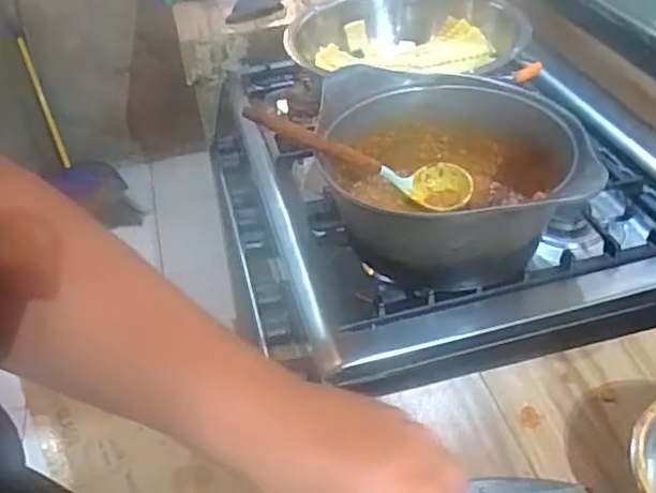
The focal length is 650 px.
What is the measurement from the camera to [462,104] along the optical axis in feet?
2.841

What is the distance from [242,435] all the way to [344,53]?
0.924m

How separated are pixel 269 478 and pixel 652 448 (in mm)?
346

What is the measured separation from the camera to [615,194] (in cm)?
90.3

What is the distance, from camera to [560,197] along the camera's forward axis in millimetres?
617

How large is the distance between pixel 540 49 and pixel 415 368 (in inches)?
26.84

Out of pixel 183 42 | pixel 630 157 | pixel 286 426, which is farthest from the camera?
pixel 183 42

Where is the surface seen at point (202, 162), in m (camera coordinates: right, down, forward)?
(-0.482, -0.322, 2.504)

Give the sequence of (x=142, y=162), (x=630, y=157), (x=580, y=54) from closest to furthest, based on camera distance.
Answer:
(x=630, y=157) < (x=580, y=54) < (x=142, y=162)

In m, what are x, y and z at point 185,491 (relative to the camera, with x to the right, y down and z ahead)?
(-0.326, 0.562, 1.502)

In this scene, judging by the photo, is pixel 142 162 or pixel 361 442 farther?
pixel 142 162

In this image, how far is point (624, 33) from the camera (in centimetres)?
107.2

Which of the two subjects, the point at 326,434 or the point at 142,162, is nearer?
the point at 326,434

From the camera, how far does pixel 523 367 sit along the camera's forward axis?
621mm

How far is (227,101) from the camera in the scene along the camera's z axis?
4.317ft

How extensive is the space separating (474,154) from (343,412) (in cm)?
60.5

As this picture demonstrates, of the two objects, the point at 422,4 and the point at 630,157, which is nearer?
the point at 630,157

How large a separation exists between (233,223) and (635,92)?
0.666 metres

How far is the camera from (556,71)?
109.8 centimetres

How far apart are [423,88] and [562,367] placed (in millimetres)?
411

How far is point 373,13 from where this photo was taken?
116.3 centimetres

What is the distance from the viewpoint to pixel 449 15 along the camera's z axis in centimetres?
113.6

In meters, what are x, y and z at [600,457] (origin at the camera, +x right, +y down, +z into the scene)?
(0.228, 0.176, 0.547)
